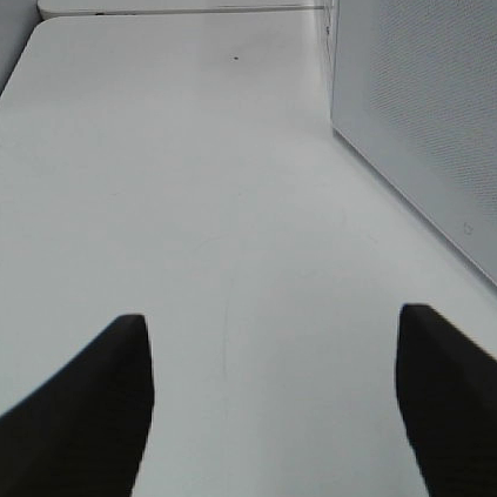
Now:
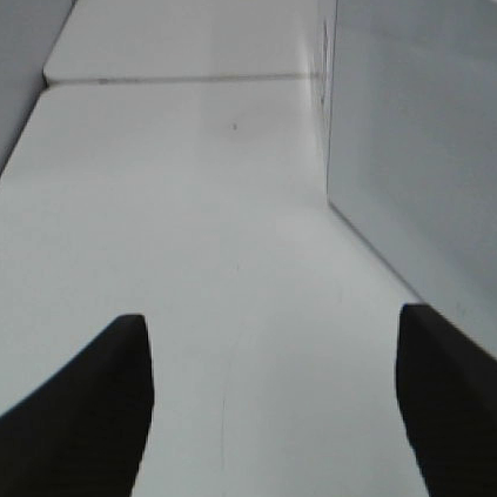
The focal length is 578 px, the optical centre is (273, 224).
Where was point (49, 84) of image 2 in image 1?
[44, 15]
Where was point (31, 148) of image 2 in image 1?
[26, 79]
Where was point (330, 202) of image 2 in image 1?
[335, 130]
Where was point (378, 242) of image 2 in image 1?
[383, 170]
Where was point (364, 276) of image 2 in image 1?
[368, 205]
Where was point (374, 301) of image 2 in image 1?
[377, 229]
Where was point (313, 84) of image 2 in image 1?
[317, 14]
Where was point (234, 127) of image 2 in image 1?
[235, 58]
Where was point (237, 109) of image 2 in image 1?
[239, 40]
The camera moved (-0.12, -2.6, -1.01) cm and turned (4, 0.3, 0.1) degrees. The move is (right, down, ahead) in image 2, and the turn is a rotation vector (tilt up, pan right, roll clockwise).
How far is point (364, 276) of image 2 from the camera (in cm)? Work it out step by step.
Same point in image 1: (368, 205)
Lens distortion: small
With the camera's turn undone = (368, 205) rotated by (-4, -0.3, -0.1) degrees = (365, 245)
Parallax in y = 245 - 276 = -31 px
Pixels from centre = 245 - 224 = 21 px
Depth = (focal length * move down - pixels from centre * move ahead) / parallax = (578 * (-2.6) - 21 * (-1.01)) / (-31) = (-1502.8 - (-21.21)) / (-31) = -1481.59 / (-31) = 47.8 cm
